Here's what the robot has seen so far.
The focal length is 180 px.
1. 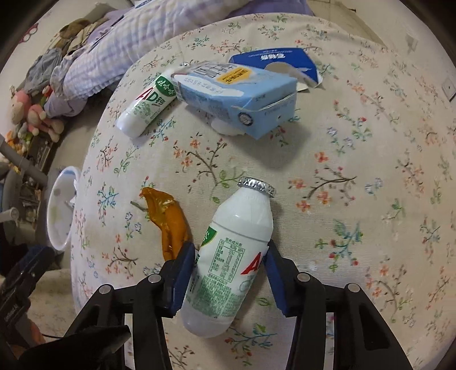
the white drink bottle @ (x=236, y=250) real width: 3.9 cm
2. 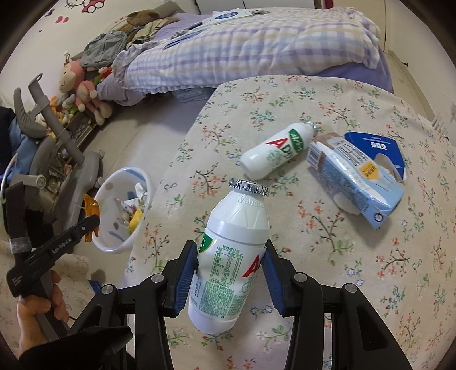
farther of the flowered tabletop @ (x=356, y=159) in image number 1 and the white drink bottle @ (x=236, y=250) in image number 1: the flowered tabletop
